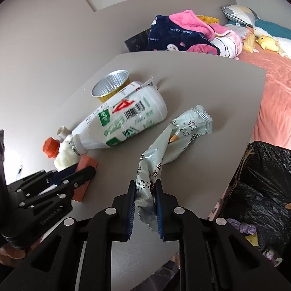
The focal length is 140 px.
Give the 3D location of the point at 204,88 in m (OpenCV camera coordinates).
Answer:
(0.093, -0.091, 0.192)

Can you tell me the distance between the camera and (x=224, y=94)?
0.172 metres

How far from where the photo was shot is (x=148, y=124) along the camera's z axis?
17.0cm

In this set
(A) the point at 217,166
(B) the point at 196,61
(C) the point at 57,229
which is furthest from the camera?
(B) the point at 196,61

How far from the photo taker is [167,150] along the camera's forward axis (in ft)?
0.445

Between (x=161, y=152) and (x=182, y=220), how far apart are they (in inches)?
2.66

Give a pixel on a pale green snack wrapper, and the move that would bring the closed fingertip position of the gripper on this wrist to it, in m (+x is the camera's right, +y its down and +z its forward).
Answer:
(181, 132), offset (0.033, -0.054, 0.000)

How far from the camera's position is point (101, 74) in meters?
0.394

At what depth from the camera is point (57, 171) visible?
166 mm

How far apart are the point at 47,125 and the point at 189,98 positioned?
429 mm

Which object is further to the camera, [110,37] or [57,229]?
[110,37]

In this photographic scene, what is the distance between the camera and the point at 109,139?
0.168 meters

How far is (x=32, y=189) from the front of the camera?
13.0cm

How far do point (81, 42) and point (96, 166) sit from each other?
0.434m

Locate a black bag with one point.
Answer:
(279, 190)

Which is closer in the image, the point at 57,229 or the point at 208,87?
the point at 57,229

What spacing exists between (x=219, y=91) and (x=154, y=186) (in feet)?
0.563

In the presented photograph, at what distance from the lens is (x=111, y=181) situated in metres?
0.169

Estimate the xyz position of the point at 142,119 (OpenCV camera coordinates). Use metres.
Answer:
(-0.004, -0.032, 0.164)
